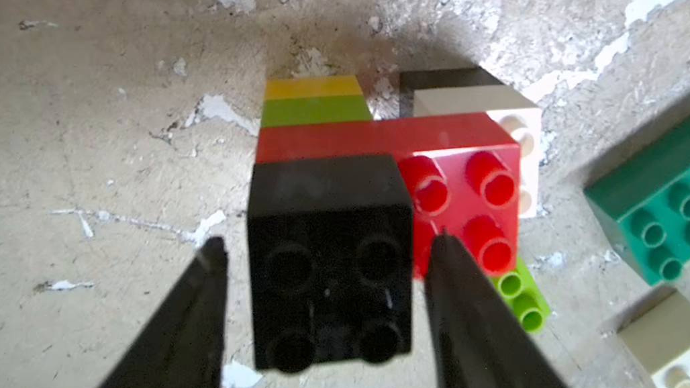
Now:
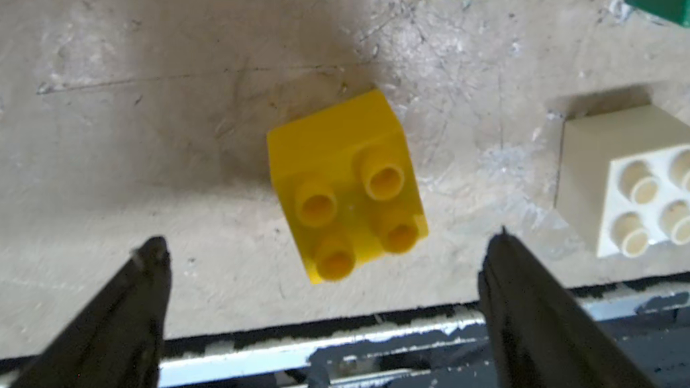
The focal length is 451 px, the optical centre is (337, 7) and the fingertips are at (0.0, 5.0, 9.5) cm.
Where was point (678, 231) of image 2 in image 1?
out of view
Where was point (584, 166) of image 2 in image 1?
[645, 366]
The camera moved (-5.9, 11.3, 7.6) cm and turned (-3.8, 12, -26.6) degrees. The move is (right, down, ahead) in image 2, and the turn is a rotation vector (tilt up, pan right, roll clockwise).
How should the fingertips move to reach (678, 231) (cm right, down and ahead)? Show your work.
Same point in image 1: out of view, so can't triangulate
Estimated depth ~ 12.9 cm
Right of the camera ~ 9.8 cm
Down from the camera ~ 6.0 cm
Offset = (right, down, depth) - fingertips = (9.8, 6.0, 12.9) - (0.0, 5.0, 9.5) = (9.8, 1.0, 3.4) cm
Between the fingers? no
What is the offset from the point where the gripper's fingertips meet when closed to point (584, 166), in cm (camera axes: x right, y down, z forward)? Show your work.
Same point in image 1: (645, 366)
Lens distortion: small
With the camera's turn undone = (645, 366) rotated by (3.8, -12, 26.6) degrees = (358, 363)
Shift in x = 358 - 584 = -226 px
Pixels from centre = 358 - 337 = 21 px
Depth = (focal length * move right - pixels from centre * move ahead) / shift = (451 * (-5.9) - 21 * 7.6) / (-226) = (-2660.9 - 159.6) / (-226) = -2820.5 / (-226) = 12.5 cm
Right of the camera ~ 6.9 cm
Down from the camera ~ 4.1 cm
Offset = (right, down, depth) - fingertips = (6.9, 4.1, 12.5) - (0.0, 5.0, 9.5) = (6.9, -0.9, 3.0) cm
Between the fingers? no
